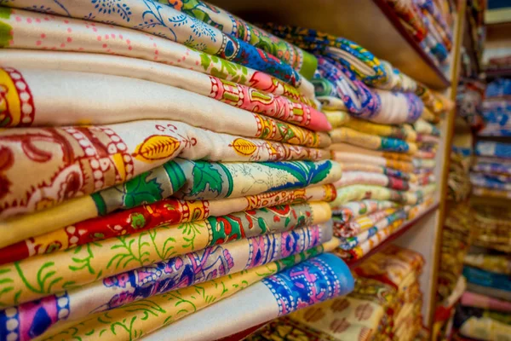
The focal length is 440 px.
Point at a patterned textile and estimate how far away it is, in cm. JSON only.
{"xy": [370, 141], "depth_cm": 71.6}
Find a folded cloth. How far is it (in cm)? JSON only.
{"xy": [380, 194], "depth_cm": 74.1}
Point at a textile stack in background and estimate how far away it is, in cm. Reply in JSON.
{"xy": [372, 138], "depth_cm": 71.9}
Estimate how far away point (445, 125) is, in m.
1.099
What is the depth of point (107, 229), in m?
0.365
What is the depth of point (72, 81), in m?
0.351
